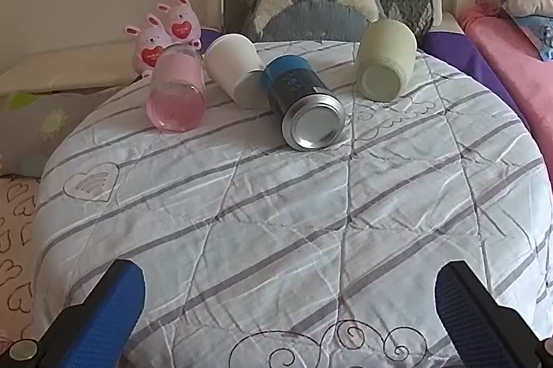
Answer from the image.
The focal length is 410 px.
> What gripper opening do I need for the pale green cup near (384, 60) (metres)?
0.071
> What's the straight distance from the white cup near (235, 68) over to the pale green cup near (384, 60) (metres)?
0.175
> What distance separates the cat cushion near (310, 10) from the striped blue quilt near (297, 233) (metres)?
0.908
